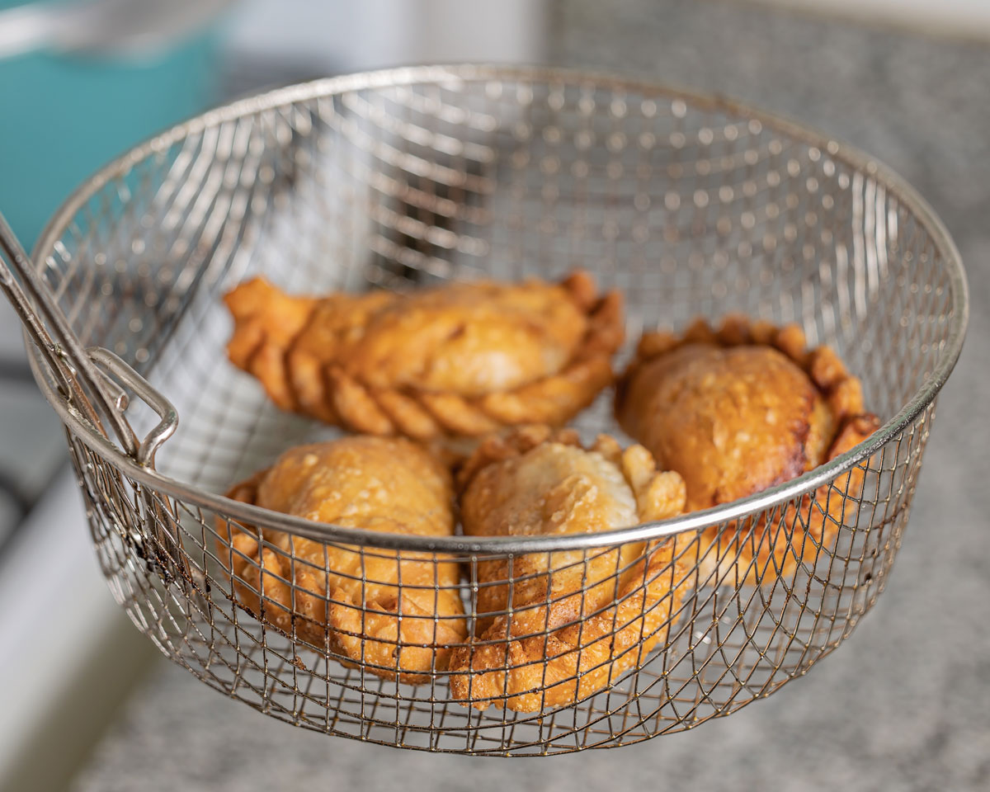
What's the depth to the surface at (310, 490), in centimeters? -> 35.8
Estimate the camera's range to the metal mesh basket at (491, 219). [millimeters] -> 484
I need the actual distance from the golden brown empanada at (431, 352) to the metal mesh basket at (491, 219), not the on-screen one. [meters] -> 0.089
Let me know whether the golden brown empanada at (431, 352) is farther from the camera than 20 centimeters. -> yes
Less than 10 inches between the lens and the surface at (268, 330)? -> no
